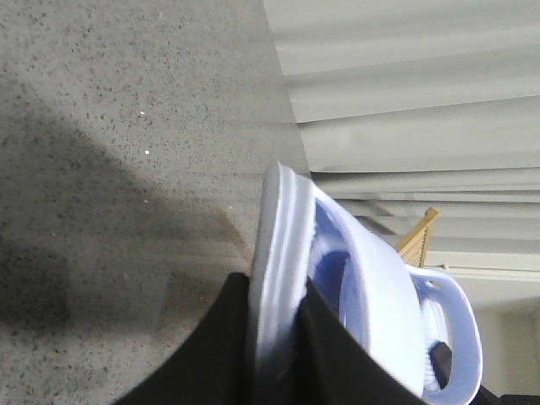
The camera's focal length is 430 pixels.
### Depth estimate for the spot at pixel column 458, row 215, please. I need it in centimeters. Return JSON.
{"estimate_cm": 107.8}

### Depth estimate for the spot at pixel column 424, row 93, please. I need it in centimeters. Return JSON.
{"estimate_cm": 68.5}

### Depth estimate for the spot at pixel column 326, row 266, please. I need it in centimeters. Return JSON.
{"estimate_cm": 15.9}

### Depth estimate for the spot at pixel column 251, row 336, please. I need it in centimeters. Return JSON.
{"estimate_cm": 9.2}

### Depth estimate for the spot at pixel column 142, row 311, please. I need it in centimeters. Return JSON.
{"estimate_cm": 30.1}

